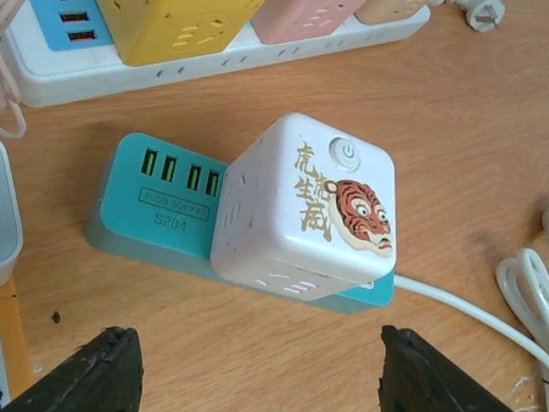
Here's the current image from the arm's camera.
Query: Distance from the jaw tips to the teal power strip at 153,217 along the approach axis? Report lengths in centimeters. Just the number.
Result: 10.7
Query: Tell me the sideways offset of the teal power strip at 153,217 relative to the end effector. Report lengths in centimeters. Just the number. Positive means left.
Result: +4.7
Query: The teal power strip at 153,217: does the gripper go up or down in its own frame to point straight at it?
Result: down
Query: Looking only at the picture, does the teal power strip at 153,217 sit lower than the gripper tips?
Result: no
